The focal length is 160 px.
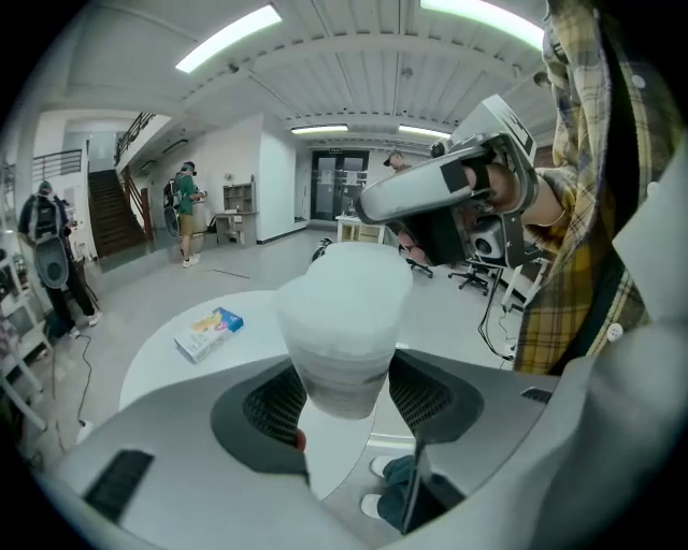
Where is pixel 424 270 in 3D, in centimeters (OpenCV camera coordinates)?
(131.2, -7.2, 257.9)

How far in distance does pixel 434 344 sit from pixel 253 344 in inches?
53.57

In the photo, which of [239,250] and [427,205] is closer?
[427,205]

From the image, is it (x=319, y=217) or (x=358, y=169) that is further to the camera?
(x=319, y=217)

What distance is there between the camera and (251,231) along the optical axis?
299.0cm

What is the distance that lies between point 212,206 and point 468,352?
4940 mm

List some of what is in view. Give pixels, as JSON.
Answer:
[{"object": "cotton swab container", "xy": [344, 313]}]

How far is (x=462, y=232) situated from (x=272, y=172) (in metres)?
4.024

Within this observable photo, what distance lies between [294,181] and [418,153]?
11.664 feet

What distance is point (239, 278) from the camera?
1.818 metres

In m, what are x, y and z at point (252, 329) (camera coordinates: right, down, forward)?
(-0.203, 0.119, 0.315)

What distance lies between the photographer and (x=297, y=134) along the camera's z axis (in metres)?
3.362

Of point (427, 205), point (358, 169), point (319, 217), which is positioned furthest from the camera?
point (319, 217)

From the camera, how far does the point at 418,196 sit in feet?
0.303

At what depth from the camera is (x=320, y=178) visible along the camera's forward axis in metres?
4.808

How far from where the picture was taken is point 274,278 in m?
1.930

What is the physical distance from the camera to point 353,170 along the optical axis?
460.2 cm

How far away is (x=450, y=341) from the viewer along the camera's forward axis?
47.63 inches
